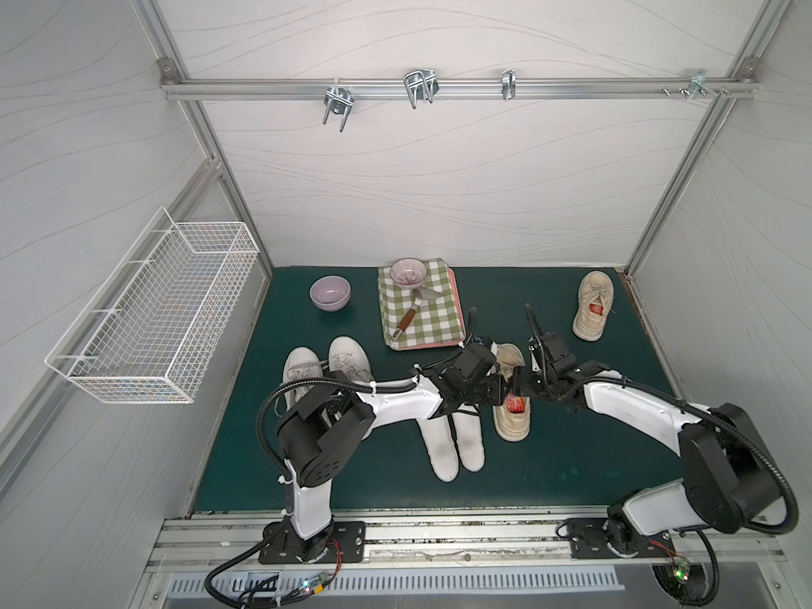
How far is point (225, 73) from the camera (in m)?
0.814
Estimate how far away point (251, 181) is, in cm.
101.1
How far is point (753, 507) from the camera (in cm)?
43.8
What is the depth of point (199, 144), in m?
0.906
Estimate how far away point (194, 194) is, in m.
0.843
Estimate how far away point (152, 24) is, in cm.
72.6
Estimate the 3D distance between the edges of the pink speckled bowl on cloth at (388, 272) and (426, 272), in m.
0.119
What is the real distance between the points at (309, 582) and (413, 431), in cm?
33.9
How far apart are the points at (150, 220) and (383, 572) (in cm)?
79.5
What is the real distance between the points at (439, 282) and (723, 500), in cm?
88.0
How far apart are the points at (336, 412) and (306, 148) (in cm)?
70.2
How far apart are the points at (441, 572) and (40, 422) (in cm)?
68.1
